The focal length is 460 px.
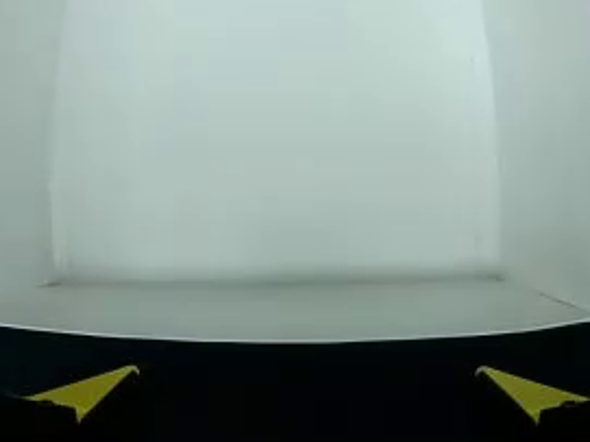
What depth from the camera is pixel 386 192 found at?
1.134 feet

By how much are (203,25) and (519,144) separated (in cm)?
26.3

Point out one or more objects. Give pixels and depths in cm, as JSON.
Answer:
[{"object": "shoebox", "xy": [273, 301], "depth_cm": 29.2}]

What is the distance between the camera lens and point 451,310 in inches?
9.99

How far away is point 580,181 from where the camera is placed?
223mm

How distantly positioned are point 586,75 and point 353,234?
20.3 cm

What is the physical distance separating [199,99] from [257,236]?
11.7cm

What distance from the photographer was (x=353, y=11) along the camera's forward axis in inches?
13.39

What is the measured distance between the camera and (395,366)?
13.80 inches

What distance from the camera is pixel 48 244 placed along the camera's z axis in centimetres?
34.6

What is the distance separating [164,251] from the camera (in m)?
0.351

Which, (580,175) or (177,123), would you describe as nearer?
(580,175)

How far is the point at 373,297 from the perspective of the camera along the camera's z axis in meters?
0.297

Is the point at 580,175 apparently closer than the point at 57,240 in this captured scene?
Yes

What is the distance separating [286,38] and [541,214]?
0.758ft

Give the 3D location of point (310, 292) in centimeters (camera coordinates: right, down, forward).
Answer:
(1.0, 5.0, 31.7)

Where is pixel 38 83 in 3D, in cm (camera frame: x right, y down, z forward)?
(-21.1, -11.0, 32.2)

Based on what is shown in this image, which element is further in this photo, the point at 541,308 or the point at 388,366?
the point at 388,366
